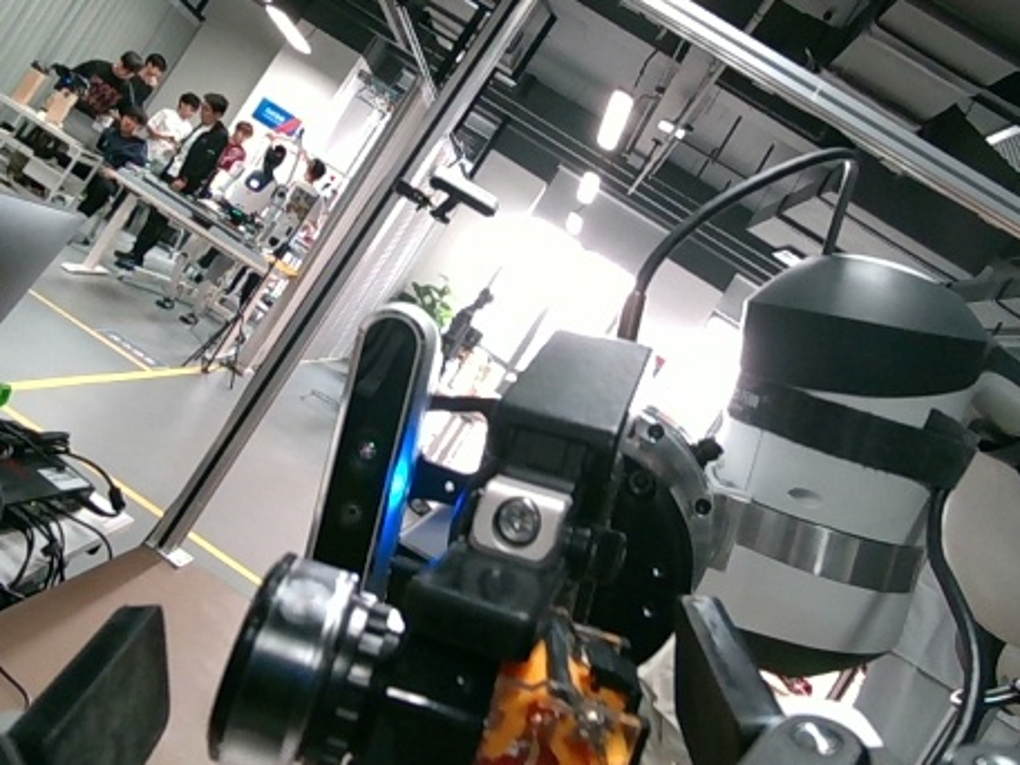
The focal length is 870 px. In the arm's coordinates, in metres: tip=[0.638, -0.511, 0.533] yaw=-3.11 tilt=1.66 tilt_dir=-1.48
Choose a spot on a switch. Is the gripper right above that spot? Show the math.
Switch: at (553, 757)
Where the gripper would land: (427, 618)
Error right in the image ≈ 0.030 m
Error up in the image ≈ -0.016 m
Image right, in the arm's axes = (cos(yaw), sin(yaw)) = (cos(-3.11), sin(-3.11)) = (-1.000, -0.032)
Image up, in the arm's axes = (-sin(yaw), cos(yaw)) = (0.032, -1.000)
Move = error right × image right + error up × image up = 0.030 × (-1.000, -0.032) + (-0.016) × (0.032, -1.000) = (-0.031, 0.015) m
Goal = tip + move = (0.638, -0.511) + (-0.031, 0.015) = (0.607, -0.496) m
Length of the move = √((-0.031)² + 0.015²) = 0.034 m
Lined up (within 0.02 m)? 0.034 ≥ 0.02, so no
